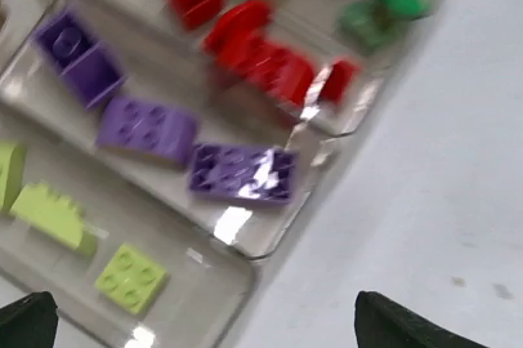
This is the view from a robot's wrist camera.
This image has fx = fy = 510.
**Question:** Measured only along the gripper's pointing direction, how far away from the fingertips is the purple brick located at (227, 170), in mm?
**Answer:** The purple brick located at (227, 170) is 147 mm ahead.

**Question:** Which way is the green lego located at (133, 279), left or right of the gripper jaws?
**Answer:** Left, no doubt.

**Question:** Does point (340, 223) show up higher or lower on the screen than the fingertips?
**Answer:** Point (340, 223) is higher in the camera image.

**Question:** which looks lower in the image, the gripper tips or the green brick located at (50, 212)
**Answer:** The gripper tips are lower in the image.

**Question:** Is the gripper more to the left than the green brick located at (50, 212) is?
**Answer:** No.

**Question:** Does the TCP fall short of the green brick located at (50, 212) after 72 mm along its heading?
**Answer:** Yes.

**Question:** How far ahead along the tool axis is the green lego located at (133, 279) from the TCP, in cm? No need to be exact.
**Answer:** 9 cm forward.

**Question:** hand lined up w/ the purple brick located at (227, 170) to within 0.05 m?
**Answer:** No.

